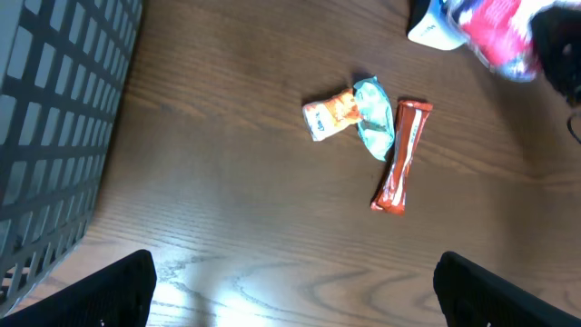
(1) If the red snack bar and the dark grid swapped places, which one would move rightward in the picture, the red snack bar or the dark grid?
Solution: the dark grid
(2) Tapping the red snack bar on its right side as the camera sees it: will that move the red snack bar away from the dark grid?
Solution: no
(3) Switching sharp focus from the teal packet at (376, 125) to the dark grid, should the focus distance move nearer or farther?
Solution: nearer
